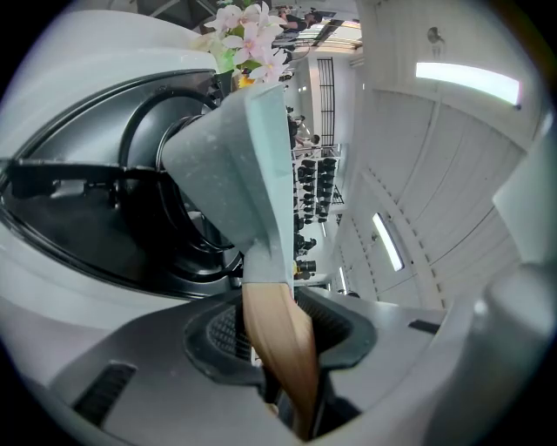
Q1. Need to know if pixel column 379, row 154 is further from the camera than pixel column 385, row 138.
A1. yes

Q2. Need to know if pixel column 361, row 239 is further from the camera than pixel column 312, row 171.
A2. yes

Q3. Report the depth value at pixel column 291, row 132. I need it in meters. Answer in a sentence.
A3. The estimated depth of pixel column 291, row 132 from the camera is 2.42m.

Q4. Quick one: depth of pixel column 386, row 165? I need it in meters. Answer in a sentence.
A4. The camera is separated from pixel column 386, row 165 by 2.19m.

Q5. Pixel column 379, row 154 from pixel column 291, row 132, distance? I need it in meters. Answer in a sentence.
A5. The Euclidean distance from pixel column 379, row 154 to pixel column 291, row 132 measures 2.05m.

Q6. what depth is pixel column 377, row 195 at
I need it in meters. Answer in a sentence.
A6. The scene depth at pixel column 377, row 195 is 2.46m.

